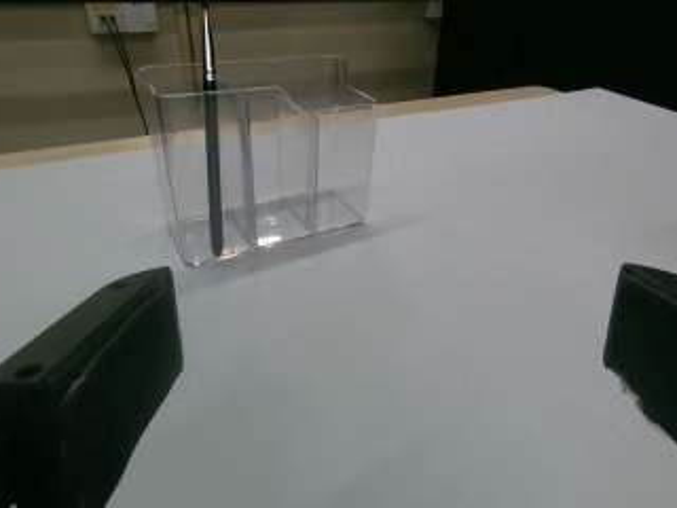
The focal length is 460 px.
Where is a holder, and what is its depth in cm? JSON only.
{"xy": [295, 117], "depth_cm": 25.3}
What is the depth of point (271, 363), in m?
0.218
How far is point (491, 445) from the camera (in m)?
0.188
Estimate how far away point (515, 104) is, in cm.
59.3
